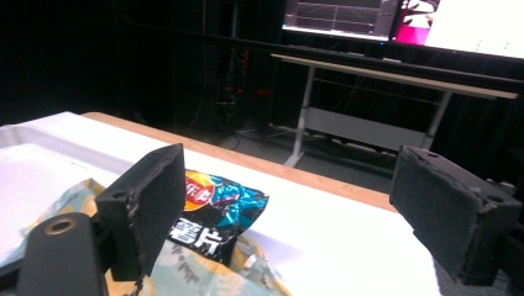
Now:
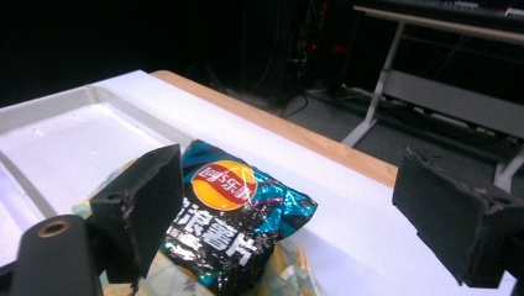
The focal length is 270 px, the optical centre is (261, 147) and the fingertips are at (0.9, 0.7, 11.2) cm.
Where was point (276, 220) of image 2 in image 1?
[235, 214]
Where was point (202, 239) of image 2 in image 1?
[170, 236]
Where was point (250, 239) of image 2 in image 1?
[214, 232]
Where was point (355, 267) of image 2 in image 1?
[305, 256]
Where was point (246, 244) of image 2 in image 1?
[212, 236]
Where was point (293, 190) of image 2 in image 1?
[246, 188]
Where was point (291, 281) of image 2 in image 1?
[255, 267]
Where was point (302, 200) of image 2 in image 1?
[255, 195]
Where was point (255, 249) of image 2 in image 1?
[220, 240]
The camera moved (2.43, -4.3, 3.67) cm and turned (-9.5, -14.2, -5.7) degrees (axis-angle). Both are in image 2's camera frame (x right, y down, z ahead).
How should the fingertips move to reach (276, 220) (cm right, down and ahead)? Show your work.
Same point in image 1: (235, 214)
Lens distortion: small
Corrected for the turn = (235, 214) rotated by (9.5, 14.2, 5.7) degrees = (298, 168)
Parallax in y = 168 - 220 = -52 px
Pixels from centre = 168 - 147 = 21 px
Depth = (focal length * move down - pixels from centre * move ahead) / parallax = (270 * (-4.3) - 21 * 3.67) / (-52) = (-1161 - 77.07) / (-52) = -1238.07 / (-52) = 23.8 cm
Right of the camera = (x - centre x) * depth / focal length = (276 - 261) * 23.8 / 270 = 1.3 cm
Down from the camera = (y - centre y) * depth / focal length = (220 - 147) * 23.8 / 270 = 6.4 cm
From the fingertips = (right, down, depth) - fingertips = (1.3, 6.4, 23.8) - (0.9, 0.7, 11.2) = (0.4, 5.7, 12.6) cm
Between the fingers? no
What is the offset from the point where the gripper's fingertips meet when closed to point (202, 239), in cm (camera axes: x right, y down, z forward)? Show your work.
Same point in image 1: (170, 236)
Lens distortion: small
Corrected for the turn = (170, 236) rotated by (9.5, 14.2, 5.7) degrees = (237, 180)
Parallax in y = 180 - 239 = -59 px
Pixels from centre = 180 - 147 = 33 px
Depth = (focal length * move down - pixels from centre * move ahead) / parallax = (270 * (-4.3) - 33 * 3.67) / (-59) = (-1161 - 121.11) / (-59) = -1282.11 / (-59) = 21.7 cm
Right of the camera = (x - centre x) * depth / focal length = (202 - 261) * 21.7 / 270 = -4.7 cm
Down from the camera = (y - centre y) * depth / focal length = (239 - 147) * 21.7 / 270 = 7.4 cm
From the fingertips = (right, down, depth) - fingertips = (-4.7, 7.4, 21.7) - (0.9, 0.7, 11.2) = (-5.6, 6.7, 10.5) cm
Between the fingers? no
